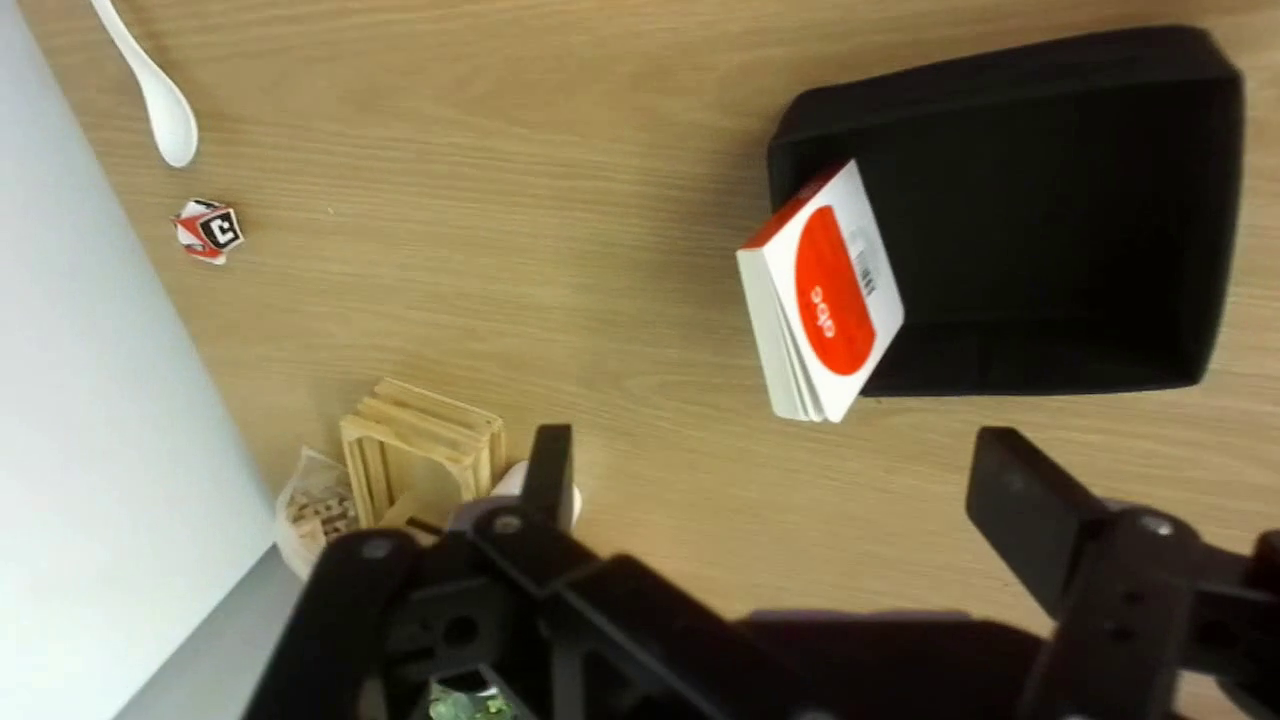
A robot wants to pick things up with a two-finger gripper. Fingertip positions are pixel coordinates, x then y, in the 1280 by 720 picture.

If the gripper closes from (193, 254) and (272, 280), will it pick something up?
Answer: No

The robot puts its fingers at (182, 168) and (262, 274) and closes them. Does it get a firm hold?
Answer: Yes

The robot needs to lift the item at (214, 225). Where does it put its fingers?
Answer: [[194, 184], [240, 264]]

